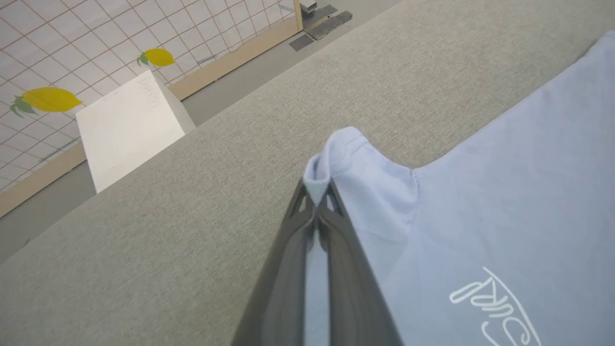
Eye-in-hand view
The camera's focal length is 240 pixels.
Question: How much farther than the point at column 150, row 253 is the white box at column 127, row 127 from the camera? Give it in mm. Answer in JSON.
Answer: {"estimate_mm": 327}

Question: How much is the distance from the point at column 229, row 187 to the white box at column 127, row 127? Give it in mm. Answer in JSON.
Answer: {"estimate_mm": 469}

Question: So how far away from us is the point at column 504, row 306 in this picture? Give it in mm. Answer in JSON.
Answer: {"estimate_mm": 147}

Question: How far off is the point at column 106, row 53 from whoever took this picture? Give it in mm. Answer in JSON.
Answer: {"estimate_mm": 486}

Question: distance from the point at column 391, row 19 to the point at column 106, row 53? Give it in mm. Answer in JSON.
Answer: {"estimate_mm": 578}

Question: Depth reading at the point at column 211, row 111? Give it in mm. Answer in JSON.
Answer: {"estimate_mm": 680}

